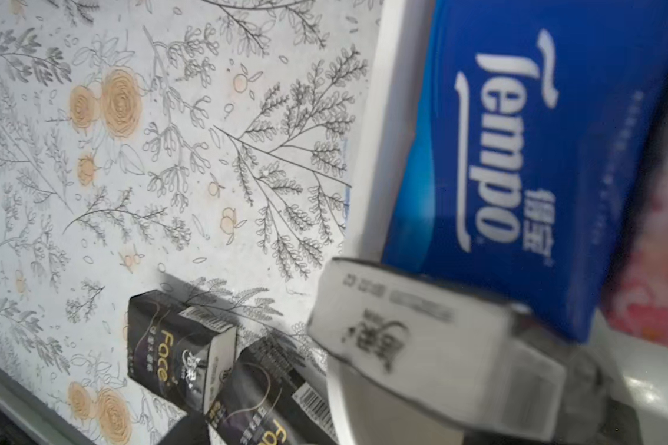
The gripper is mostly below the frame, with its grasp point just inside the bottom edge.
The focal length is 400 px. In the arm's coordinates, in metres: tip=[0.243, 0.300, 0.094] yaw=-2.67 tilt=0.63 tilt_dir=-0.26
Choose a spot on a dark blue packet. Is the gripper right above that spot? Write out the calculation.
Dark blue packet: at (534, 133)
Going straight down, the gripper lands at: (364, 406)
Offset right in the picture ≈ 0.039 m
Offset up in the picture ≈ 0.067 m
Picture right, in the arm's axes = (cos(yaw), sin(yaw)) = (cos(-2.67), sin(-2.67)) = (-0.891, -0.454)
Picture up, in the arm's axes = (-sin(yaw), cos(yaw)) = (0.454, -0.891)
Move = offset right * picture right + offset up * picture up = 0.039 * (-0.891, -0.454) + 0.067 * (0.454, -0.891) = (-0.004, -0.077) m
Goal = tip + move = (0.243, 0.300) + (-0.004, -0.077) = (0.239, 0.223) m
Distance to move = sqrt((-0.004)^2 + (-0.077)^2) = 0.077 m
Lined up (within 0.02 m)? 0.077 >= 0.02, so no
